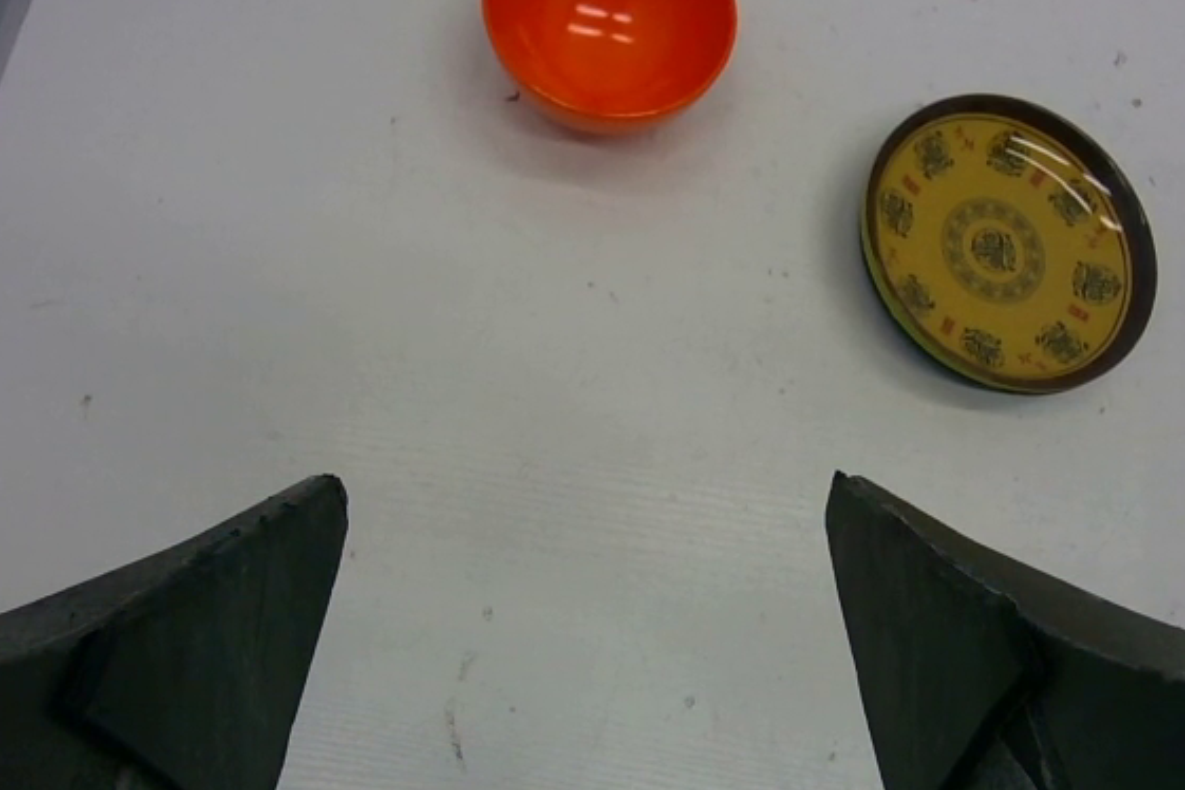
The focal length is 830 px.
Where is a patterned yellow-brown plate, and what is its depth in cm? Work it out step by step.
Location: (1006, 233)
Opposite edges: (895, 131), (1122, 358)
Size in pixels = √((1122 − 895)² + (358 − 131)²) = 321 px
Real size ≈ 15.1 cm
Distance from the camera = focal length × real size / size in pixels = 830 × 15.1 / 321 = 39.0 cm
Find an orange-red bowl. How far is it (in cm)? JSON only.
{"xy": [607, 1], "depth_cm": 38.8}
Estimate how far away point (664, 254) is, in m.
0.39
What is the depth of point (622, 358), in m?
0.38
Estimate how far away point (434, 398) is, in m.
0.36
